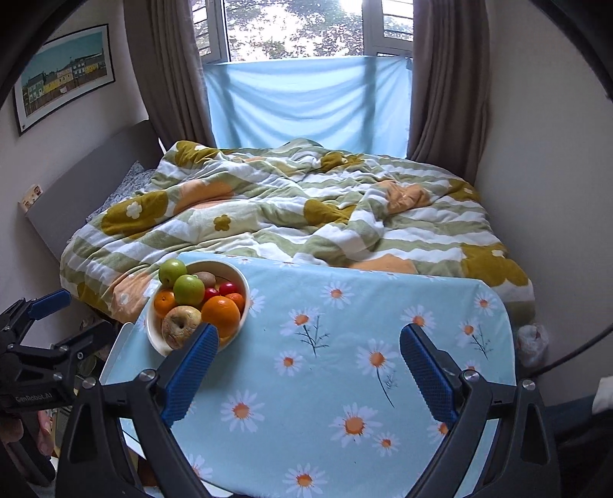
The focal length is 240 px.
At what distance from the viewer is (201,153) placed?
37.88 inches

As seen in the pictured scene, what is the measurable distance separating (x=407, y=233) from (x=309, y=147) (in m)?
0.751

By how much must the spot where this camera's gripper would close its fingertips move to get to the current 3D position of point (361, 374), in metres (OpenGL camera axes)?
(0.076, -0.122, -0.172)

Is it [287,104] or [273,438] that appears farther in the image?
[287,104]

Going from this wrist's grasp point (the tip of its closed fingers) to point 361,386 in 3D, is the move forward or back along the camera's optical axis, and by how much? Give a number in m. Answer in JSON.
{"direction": "forward", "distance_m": 0.159}

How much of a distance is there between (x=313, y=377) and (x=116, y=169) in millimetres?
1532

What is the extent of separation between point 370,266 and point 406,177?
63.6cm

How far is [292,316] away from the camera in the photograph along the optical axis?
0.373 m

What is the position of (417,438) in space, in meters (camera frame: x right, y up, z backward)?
(0.148, -0.237, -0.223)

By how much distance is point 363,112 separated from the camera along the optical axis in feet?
3.996

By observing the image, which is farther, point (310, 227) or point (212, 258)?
point (310, 227)

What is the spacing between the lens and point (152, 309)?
13.89 inches

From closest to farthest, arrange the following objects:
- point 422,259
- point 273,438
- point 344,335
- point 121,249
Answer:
point 273,438 < point 344,335 < point 422,259 < point 121,249

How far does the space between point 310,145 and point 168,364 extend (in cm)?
134.2

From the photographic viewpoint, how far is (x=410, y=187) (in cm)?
89.3

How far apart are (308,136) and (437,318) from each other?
140.4cm

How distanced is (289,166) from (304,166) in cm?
7.6

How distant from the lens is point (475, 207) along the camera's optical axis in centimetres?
79.4

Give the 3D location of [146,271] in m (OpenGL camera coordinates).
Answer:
(-0.583, -0.035, -0.712)

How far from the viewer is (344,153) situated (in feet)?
4.017

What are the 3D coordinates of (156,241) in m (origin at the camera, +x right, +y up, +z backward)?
(-0.576, 0.078, -0.764)

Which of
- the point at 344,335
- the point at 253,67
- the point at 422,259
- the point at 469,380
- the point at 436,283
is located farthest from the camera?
the point at 253,67

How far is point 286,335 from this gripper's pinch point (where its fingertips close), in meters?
0.236

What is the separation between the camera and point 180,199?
2.776 ft

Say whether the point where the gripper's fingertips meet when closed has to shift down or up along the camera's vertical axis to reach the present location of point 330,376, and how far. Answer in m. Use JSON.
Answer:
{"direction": "down", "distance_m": 0.124}

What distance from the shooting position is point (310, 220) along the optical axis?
2.608 feet

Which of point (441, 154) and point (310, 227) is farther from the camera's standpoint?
point (441, 154)
